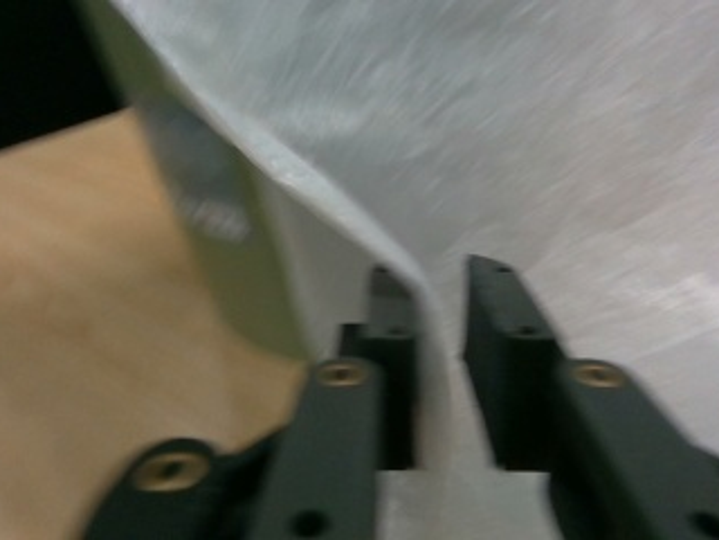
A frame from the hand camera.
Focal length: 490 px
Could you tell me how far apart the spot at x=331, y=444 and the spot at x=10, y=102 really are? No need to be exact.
Somewhere around 127 centimetres.

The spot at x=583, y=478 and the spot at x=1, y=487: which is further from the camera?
The spot at x=1, y=487 lies farther out.

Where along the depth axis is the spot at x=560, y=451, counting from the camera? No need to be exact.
Roughly 7 centimetres from the viewpoint.

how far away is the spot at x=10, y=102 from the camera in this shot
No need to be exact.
105 centimetres from the camera.

